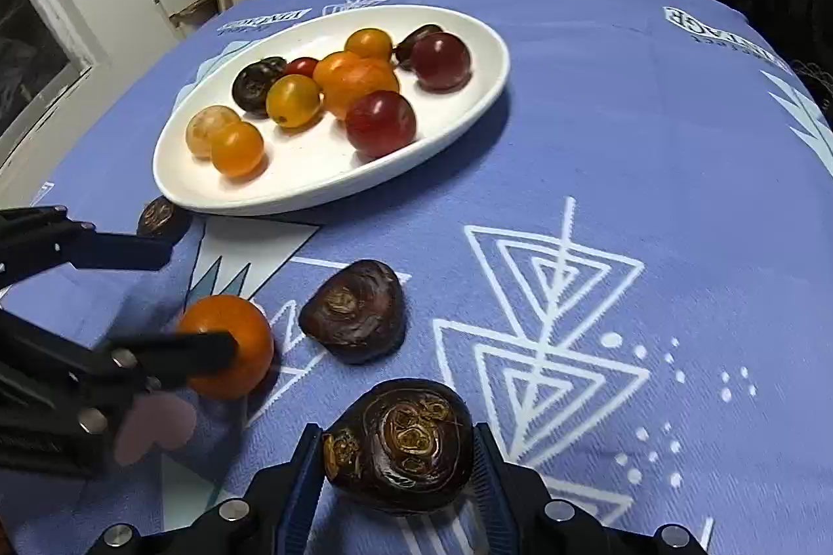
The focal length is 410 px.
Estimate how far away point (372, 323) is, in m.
0.15
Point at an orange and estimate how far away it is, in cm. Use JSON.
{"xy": [249, 322], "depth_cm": 15.6}
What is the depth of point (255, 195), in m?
0.22
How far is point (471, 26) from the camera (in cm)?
23.1
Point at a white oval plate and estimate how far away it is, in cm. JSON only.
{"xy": [331, 194], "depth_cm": 18.3}
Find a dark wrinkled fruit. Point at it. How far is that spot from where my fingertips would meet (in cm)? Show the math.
Where the fingertips would meet: at (402, 444), depth ≈ 12.9 cm
Dark wrinkled fruit: at (400, 443), depth ≈ 10.8 cm
Ahead = object depth − fingertip depth = 10.8 − 12.9 = -2.1 cm
Right of the fingertips ≈ -0.1 cm
Down from the fingertips ≈ -0.6 cm
Distance = √(ahead² + right² + down²) = √((-2.1)² + (-0.1)² + (-0.6)²) = 2.2 cm
